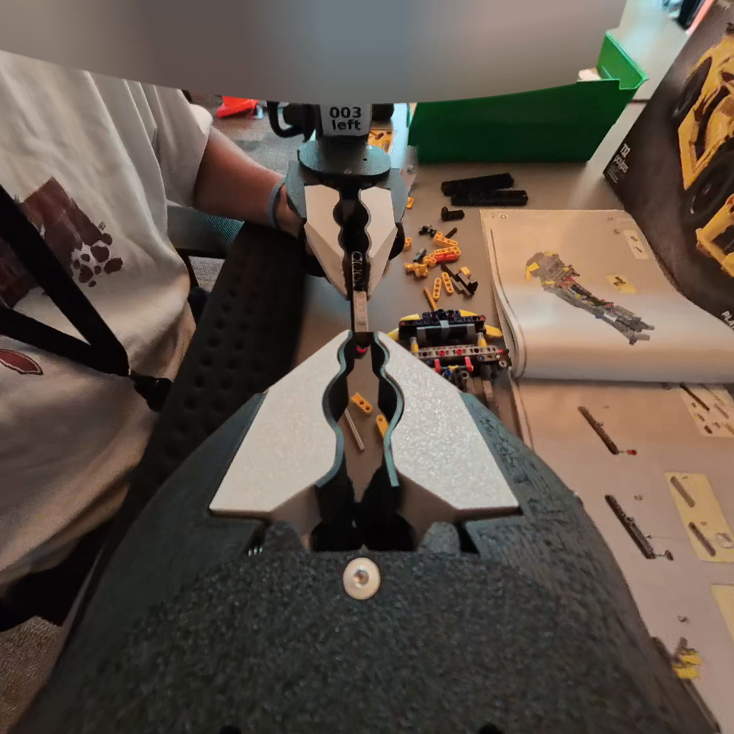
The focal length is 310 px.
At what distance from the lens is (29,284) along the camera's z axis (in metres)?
0.221

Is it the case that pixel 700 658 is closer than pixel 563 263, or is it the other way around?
pixel 700 658

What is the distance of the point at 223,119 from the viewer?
225.9 centimetres

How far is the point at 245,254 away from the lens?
14.27 inches

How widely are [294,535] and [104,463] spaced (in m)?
0.334

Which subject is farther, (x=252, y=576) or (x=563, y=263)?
(x=563, y=263)

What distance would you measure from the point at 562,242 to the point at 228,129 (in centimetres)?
264.8

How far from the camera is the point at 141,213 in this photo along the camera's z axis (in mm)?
285

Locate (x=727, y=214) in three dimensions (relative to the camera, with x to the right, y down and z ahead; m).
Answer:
(0.349, -0.148, 0.299)

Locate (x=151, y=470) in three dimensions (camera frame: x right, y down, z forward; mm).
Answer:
(-169, 81, 242)

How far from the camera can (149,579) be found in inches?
2.09

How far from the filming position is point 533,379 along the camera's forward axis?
0.295 m

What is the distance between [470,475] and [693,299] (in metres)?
0.430

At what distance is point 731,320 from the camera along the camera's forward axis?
29.6 centimetres

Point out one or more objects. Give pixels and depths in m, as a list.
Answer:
- dark perforated beam [359, 307]: 0.182 m
- open instruction booklet [576, 294]: 0.339 m

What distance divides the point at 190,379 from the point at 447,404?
0.265 meters

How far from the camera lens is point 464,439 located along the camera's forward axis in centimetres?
8.0
